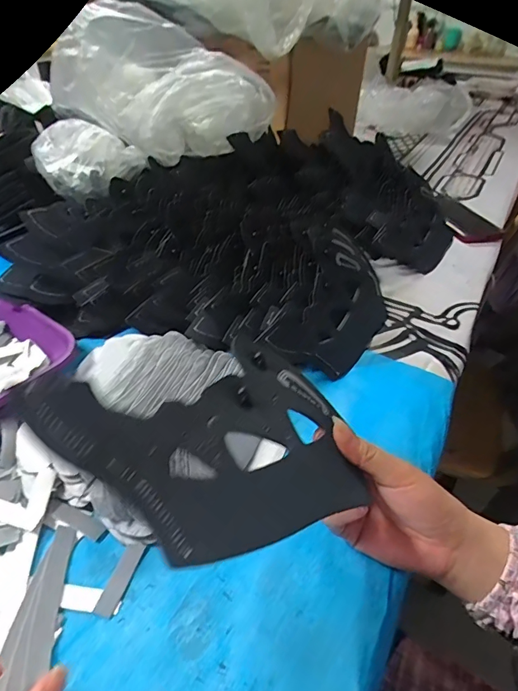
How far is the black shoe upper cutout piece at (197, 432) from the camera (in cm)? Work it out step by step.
Endpoints: (12, 393), (369, 500)
Actual size ~ 19.9 cm
Size in pixels = sqrt((369 - 12)**2 + (500 - 393)**2) = 373 px
Focal length ~ 430 px
Distance from the camera = focal length * actual size / size in pixels = 430 * 19.9 / 373 = 22.9 cm
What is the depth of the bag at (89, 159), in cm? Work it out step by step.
Endpoints: (33, 159), (147, 159)
Actual size ~ 16.1 cm
Size in pixels = 147 - 33 = 114 px
Distance from the camera = focal length * actual size / size in pixels = 430 * 16.1 / 114 = 60.7 cm
